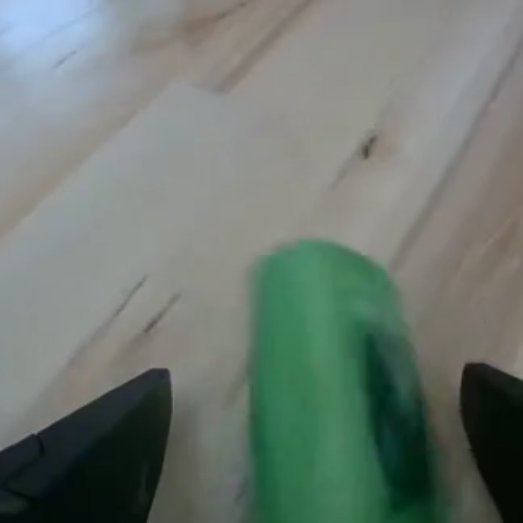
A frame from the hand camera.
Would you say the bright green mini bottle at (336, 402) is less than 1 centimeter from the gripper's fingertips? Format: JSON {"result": false}
